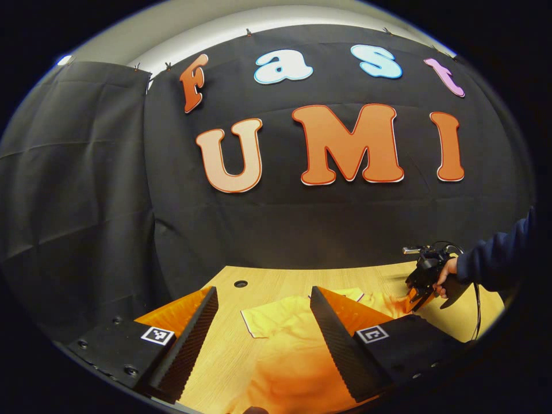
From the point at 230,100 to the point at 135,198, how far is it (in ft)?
2.25

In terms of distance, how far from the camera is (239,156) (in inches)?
27.67

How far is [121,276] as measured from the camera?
561 millimetres

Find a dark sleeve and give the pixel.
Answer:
(498, 261)

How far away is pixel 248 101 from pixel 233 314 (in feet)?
2.92

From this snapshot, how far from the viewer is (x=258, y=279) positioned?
27.81 inches

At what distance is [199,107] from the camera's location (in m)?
0.69

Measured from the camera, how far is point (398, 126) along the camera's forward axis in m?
0.49

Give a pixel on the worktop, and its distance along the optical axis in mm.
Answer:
(227, 344), 338 mm

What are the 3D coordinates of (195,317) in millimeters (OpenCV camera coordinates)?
(-50, 80, 89)

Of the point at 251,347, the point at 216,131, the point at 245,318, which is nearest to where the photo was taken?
the point at 251,347

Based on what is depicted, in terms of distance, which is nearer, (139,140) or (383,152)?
(383,152)

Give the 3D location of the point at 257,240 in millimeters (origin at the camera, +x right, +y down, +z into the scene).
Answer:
(-78, 165, 789)

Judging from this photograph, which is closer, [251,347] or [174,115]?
[251,347]

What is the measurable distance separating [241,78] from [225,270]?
1007 mm

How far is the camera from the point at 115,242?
1.873 feet

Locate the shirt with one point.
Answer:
(285, 356)

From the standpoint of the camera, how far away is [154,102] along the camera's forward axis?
68.9 centimetres

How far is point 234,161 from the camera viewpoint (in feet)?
2.34

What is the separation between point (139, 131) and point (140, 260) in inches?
30.10
